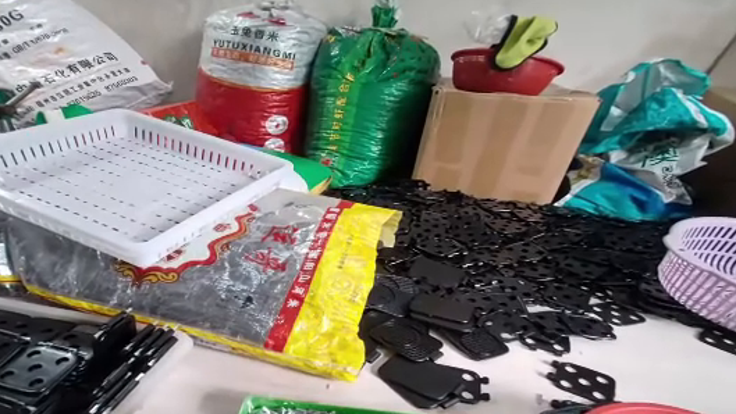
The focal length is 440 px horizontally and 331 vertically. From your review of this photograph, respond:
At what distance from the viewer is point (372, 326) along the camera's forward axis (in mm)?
541

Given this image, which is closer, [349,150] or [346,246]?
[346,246]

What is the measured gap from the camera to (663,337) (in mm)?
622

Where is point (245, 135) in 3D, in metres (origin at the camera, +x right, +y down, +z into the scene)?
(-0.315, -0.239, 1.142)

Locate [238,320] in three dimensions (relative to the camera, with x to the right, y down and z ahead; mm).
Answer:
(-139, 160, 441)

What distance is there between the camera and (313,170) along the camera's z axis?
110.9cm

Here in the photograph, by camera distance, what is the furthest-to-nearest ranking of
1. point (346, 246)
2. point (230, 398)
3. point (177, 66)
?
point (177, 66) > point (346, 246) > point (230, 398)

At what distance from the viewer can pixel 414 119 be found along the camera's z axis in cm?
115.3

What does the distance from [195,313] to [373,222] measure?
0.28 metres

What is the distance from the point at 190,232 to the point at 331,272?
0.601 ft

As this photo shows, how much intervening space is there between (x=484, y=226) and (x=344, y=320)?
0.48 m

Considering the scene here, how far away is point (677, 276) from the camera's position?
694 millimetres

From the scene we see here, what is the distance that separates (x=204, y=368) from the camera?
0.42m

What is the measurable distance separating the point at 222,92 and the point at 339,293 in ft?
2.96

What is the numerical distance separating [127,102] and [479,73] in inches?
36.36

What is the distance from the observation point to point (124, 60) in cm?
120.3

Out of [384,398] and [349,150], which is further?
[349,150]

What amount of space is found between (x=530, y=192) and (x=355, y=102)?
18.74 inches

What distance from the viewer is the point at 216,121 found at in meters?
1.14

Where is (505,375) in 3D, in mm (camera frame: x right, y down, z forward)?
(157, 254, 491)

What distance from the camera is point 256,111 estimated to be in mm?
1143

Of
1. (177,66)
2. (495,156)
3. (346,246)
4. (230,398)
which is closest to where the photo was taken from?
(230,398)
